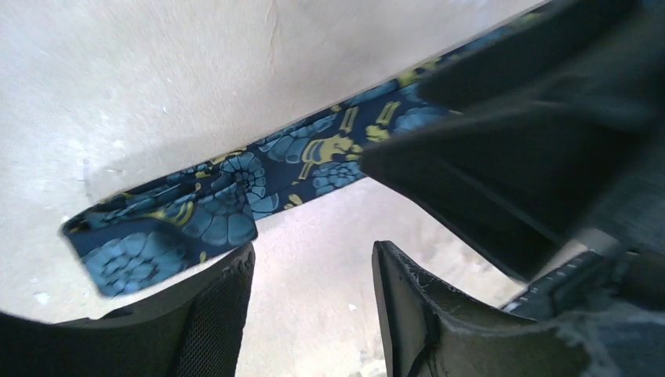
Prompt: Does the spot at pixel (608, 75) or the spot at pixel (222, 346) sit farther from the camera?
Response: The spot at pixel (222, 346).

Prompt: Tell me the distance between the camera and the spot at pixel (179, 109).
Response: About 19.9 centimetres.

Prompt: Depth to the spot at pixel (406, 48), please.
Response: About 23.2 centimetres.

Prompt: Is it the case that the spot at pixel (341, 70) is closer to the camera than the spot at pixel (201, 28)?
Response: No.

Prompt: How far is the spot at pixel (239, 142) from me, looking through this camera?
Response: About 21.5 centimetres.

Prompt: Between the spot at pixel (608, 75) and the spot at pixel (222, 346), what's the distance?
Response: About 12.2 centimetres.

Prompt: Based on this photo, what's the distance between the spot at pixel (406, 48) and the spot at pixel (341, 70)?
Response: About 5.0 centimetres.

